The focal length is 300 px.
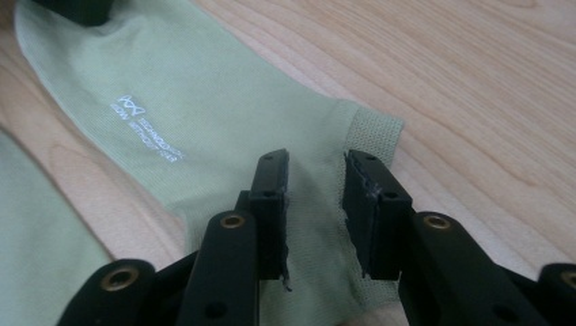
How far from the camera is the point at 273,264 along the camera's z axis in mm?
76

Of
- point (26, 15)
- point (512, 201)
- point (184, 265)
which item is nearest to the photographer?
point (184, 265)

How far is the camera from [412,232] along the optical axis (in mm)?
67

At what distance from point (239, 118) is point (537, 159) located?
4.96 inches

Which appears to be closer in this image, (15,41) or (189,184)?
(189,184)

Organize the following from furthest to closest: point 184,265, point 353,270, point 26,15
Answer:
1. point 26,15
2. point 353,270
3. point 184,265

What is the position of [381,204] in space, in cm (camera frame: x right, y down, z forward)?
(2.2, 1.0, 7.0)

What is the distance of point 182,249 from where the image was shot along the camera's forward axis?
0.099 metres

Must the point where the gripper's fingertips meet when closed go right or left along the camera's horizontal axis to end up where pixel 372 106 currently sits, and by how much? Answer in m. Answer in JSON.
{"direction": "right", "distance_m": 0.029}

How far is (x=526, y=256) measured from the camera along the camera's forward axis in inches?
4.24

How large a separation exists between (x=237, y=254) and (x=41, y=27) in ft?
0.502

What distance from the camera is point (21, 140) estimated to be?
0.401 ft

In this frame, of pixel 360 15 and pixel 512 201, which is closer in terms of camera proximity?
pixel 512 201

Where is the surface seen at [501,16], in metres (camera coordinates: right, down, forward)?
(0.112, -0.076, 0.153)

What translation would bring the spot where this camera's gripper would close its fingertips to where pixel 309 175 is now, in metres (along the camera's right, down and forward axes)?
(-0.002, -0.002, -0.014)

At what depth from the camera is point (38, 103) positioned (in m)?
0.129

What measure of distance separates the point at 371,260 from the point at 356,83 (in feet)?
0.285

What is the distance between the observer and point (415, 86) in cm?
13.6

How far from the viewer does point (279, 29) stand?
147 mm

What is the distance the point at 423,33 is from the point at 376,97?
4.8cm

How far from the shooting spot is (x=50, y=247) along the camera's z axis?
102 millimetres

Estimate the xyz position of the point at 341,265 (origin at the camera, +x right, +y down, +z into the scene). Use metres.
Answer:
(0.017, 0.033, 0.093)

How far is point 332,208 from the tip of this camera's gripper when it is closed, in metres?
0.020

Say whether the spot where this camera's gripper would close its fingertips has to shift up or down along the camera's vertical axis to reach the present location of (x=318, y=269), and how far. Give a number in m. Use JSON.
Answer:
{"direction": "down", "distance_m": 0.028}

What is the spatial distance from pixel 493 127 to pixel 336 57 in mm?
76

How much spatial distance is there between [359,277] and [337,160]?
0.038 metres

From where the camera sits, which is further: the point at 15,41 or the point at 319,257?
the point at 15,41
